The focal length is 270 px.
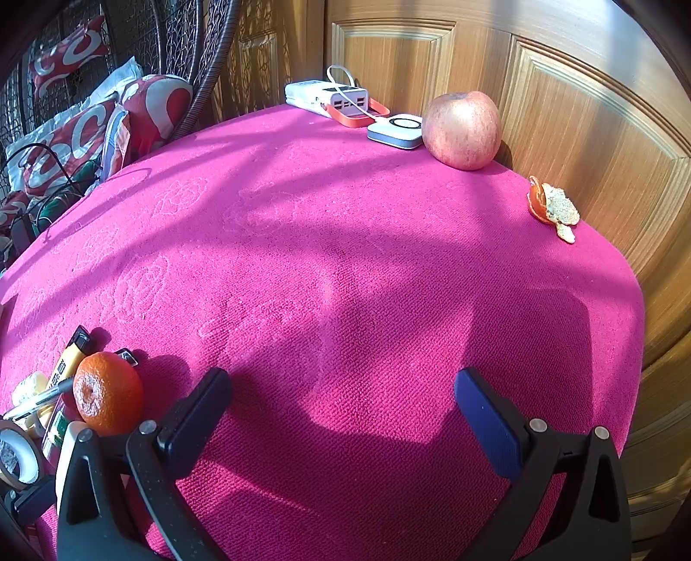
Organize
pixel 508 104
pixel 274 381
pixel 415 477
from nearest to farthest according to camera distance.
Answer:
pixel 415 477
pixel 274 381
pixel 508 104

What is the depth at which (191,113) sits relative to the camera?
304 millimetres

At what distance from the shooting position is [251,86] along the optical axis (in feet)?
1.68

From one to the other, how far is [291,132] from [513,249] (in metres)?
0.28

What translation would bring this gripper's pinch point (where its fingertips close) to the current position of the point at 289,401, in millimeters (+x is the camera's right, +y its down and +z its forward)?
(-24, 11, -23)

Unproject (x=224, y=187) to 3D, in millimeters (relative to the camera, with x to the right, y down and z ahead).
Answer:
(-105, -93, 208)

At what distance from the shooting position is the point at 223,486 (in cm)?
8.0

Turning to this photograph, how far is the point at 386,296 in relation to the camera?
0.14 m

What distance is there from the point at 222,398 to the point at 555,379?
0.544ft

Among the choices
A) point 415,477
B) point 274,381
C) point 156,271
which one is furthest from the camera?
point 156,271

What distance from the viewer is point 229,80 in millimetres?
575

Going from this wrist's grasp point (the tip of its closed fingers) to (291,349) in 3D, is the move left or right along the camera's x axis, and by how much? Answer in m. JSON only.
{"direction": "left", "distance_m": 0.025}

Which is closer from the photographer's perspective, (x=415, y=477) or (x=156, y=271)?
(x=415, y=477)

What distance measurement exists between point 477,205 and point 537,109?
0.537 feet

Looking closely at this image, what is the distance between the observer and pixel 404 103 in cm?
30.5

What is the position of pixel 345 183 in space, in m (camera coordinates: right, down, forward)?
(0.002, -0.087, 0.203)

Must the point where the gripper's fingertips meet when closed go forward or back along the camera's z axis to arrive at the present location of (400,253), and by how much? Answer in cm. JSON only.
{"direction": "forward", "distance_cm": 2.7}

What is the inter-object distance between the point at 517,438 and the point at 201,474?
12.0 cm

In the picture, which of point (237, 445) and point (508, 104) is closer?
point (237, 445)

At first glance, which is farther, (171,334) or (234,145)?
(234,145)

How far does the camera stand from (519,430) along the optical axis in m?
0.06

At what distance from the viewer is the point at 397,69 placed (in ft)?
0.90

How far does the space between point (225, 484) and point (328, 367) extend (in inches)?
2.82

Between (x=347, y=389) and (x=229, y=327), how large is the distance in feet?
0.22

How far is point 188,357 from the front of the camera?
11.6cm

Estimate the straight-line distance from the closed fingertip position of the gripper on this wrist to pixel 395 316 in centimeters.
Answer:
3.5

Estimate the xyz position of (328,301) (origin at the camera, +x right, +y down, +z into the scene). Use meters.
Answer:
(-0.008, 0.005, 0.136)
